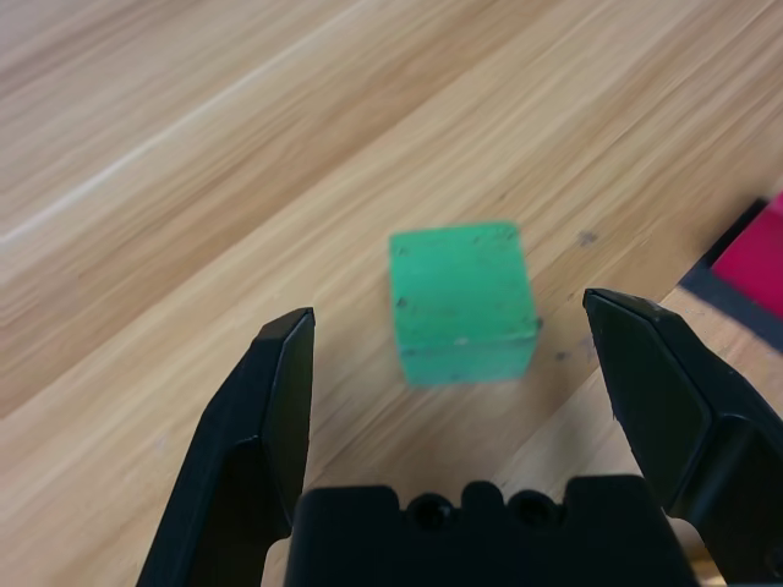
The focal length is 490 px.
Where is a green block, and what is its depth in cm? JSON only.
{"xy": [466, 321], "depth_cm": 14.1}
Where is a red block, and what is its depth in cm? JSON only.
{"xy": [751, 262], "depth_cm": 16.3}
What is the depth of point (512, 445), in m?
0.158
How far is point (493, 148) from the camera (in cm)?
21.8
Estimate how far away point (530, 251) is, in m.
0.192
